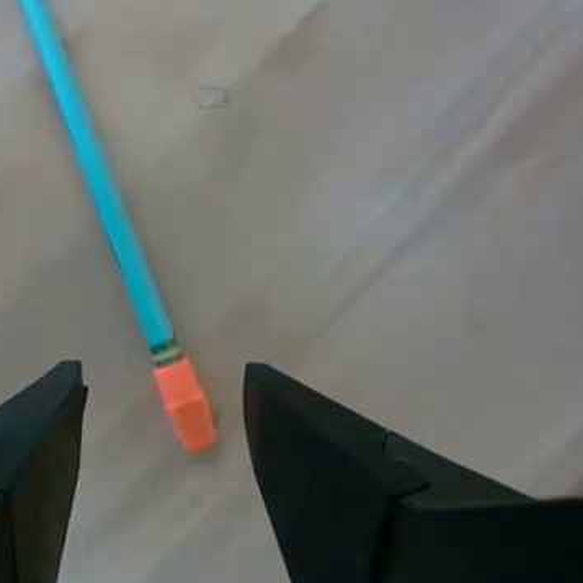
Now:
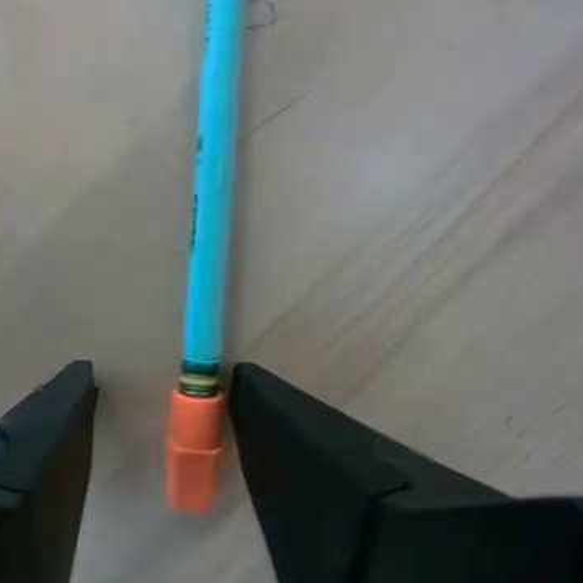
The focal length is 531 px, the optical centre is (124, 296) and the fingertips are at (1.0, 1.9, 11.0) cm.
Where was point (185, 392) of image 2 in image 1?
[167, 365]
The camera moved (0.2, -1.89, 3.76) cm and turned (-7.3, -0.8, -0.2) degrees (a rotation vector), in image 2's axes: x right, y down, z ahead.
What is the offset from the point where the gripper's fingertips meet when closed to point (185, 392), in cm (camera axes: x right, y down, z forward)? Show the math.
In image 1: (167, 365)
Lens distortion: small
Corrected for the turn = (167, 365) rotated by (7.3, 0.8, 0.2) degrees = (174, 297)
Disparity in y = 297 - 392 = -95 px
Pixels from centre = 297 - 296 = 1 px
Depth = (focal length * move down - pixels from centre * move ahead) / disparity = (531 * (-1.89) - 1 * 3.76) / (-95) = (-1003.59 - 3.76) / (-95) = -1007.35 / (-95) = 10.6 cm
Right of the camera = (x - centre x) * depth / focal length = (185 - 124) * 10.6 / 531 = 1.2 cm
Down from the camera = (y - centre y) * depth / focal length = (392 - 296) * 10.6 / 531 = 1.9 cm
Offset = (right, down, depth) - fingertips = (1.2, 1.9, 10.6) - (1.0, 1.9, 11.0) = (0.2, 0.0, -0.4) cm
Between the fingers? yes
